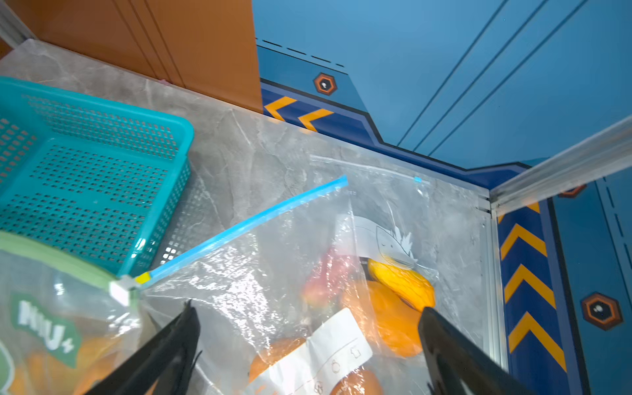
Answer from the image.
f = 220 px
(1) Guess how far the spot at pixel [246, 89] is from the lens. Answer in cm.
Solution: 49.1 centimeters
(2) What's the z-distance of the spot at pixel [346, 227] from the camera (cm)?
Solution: 29.6 centimeters
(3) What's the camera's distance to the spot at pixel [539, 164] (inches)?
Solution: 17.0 inches
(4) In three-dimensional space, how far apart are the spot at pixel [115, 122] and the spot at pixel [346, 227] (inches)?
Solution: 16.5 inches
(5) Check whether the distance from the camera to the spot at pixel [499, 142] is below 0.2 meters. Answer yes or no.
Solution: no
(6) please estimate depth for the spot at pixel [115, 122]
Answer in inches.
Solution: 14.9 inches
